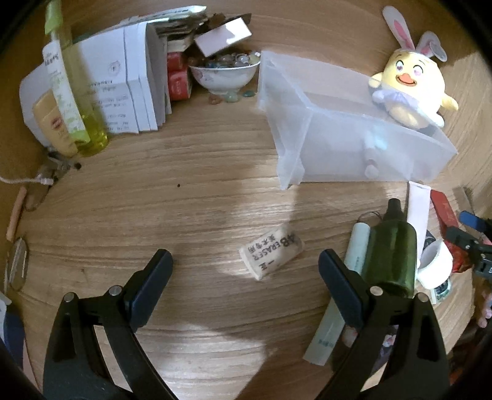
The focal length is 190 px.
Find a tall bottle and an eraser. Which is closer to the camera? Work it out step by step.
Tall bottle: pixel (93, 145), depth ≈ 16.9 cm
Eraser: pixel (267, 253), depth ≈ 11.6 cm
Comparison: 11.6 < 16.9
Closer: eraser
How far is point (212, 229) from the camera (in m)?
0.133
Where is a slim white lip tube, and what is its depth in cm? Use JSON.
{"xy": [320, 349], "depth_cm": 7.6}
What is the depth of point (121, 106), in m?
0.161
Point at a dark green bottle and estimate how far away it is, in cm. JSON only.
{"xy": [390, 263], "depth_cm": 8.4}
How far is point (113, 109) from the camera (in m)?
0.162
